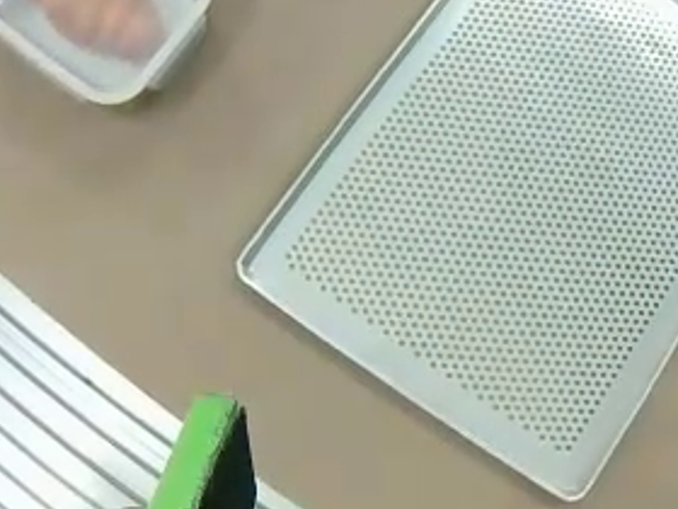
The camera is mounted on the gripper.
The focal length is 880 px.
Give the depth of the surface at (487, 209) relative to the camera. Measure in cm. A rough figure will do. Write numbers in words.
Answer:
sixty-six centimetres
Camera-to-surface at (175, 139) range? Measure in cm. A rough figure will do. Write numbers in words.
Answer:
sixty-six centimetres
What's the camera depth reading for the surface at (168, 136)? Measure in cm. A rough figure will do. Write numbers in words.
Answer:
sixty-six centimetres
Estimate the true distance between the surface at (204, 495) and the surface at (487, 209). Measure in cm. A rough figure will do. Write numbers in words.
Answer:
fifty-six centimetres
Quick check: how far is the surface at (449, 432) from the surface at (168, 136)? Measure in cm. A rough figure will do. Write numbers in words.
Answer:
thirty-one centimetres
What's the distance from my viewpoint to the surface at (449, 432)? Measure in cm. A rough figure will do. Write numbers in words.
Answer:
sixty-three centimetres
